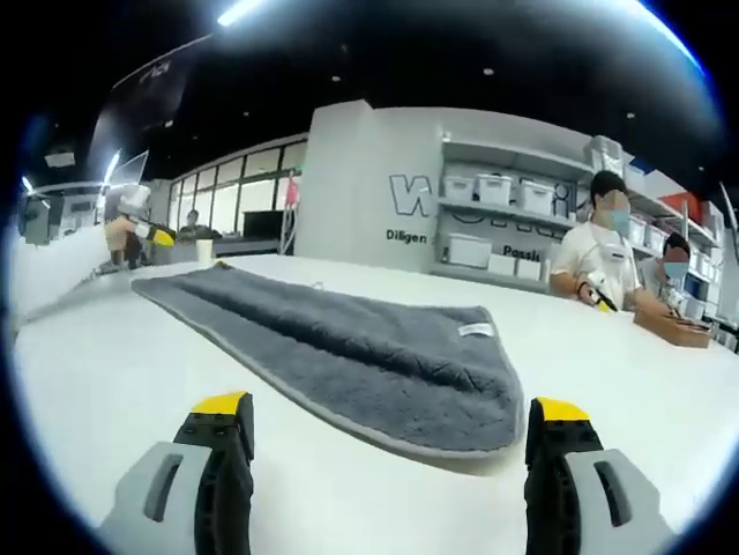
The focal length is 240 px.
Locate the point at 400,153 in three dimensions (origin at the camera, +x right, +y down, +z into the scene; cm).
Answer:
(19.1, -155.8, 251.4)

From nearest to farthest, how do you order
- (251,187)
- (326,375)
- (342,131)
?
(326,375)
(342,131)
(251,187)

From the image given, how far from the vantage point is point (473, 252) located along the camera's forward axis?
209.5cm

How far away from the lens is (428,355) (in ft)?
0.702

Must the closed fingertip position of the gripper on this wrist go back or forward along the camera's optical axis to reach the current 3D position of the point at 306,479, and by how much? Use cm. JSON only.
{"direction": "back", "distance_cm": 2.9}

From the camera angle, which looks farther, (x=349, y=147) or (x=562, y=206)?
(x=349, y=147)

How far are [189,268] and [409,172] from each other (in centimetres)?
245.9

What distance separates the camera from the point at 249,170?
3.872 meters

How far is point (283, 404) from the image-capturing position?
160 millimetres

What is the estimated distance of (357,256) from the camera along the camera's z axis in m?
2.859

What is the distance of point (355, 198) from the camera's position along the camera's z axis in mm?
2707

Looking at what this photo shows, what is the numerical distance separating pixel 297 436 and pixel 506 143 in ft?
9.797

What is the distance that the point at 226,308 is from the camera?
31.0 cm

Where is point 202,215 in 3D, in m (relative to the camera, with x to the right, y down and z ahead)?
(-4.349, -1.755, 4.518)

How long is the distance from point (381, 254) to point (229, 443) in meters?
2.747

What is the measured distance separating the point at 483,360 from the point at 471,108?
3.059m

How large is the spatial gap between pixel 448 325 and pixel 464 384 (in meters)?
0.165

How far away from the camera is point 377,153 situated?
2.575 m

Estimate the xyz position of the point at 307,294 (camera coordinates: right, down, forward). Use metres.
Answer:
(-0.134, 0.010, 0.420)

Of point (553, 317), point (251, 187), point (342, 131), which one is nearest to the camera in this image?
point (553, 317)

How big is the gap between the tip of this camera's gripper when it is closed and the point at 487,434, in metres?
0.073

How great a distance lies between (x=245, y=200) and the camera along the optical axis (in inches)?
157.90

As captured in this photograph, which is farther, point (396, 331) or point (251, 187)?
point (251, 187)

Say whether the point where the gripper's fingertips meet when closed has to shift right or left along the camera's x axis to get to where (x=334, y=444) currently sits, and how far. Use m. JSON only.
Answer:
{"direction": "left", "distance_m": 0.042}

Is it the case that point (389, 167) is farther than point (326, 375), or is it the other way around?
point (389, 167)

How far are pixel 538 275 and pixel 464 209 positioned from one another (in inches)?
39.88

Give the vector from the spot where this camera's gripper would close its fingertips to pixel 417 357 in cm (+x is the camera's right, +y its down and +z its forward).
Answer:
(1.9, 0.6, 8.4)
